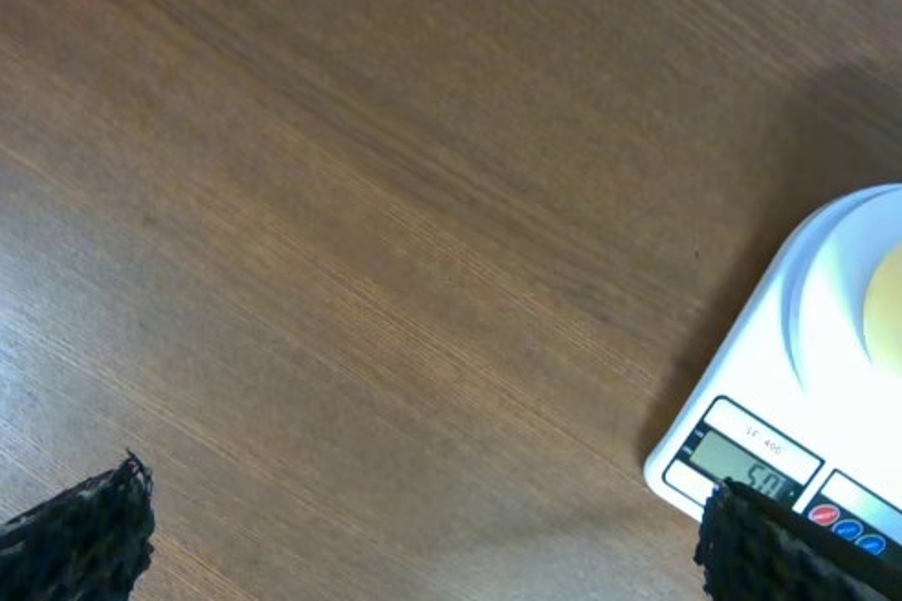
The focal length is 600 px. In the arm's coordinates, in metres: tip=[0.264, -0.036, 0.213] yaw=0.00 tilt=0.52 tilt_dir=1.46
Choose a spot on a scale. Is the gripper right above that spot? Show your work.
Scale: at (805, 426)
Spot straight below the gripper: (408, 388)
Error right in the picture ~ 0.206 m
Error up in the picture ~ -0.017 m
Picture right, in the arm's axes = (cos(yaw), sin(yaw)) = (cos(0.00), sin(0.00)) = (1.000, 0.000)
Picture up, in the arm's axes = (-sin(yaw), cos(yaw)) = (0.000, 1.000)
Move = error right * picture right + error up * picture up = 0.206 * (1.000, 0.000) + (-0.017) * (0.000, 1.000) = (0.206, -0.017) m
Goal = tip + move = (0.264, -0.036) + (0.206, -0.017) = (0.470, -0.053) m
Distance to move = sqrt(0.206**2 + (-0.017)**2) = 0.207 m
Lined up (within 0.02 m)? 0.207 >= 0.02, so no
